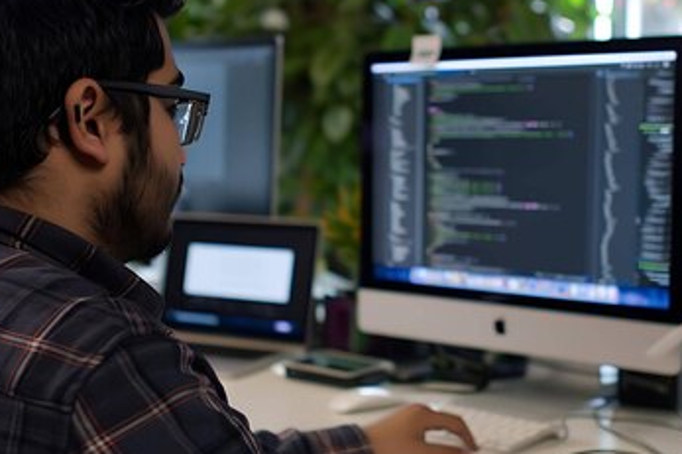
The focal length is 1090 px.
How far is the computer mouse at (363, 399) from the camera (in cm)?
163.1
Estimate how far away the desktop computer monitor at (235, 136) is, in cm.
208.4
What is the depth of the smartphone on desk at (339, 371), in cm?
180.1
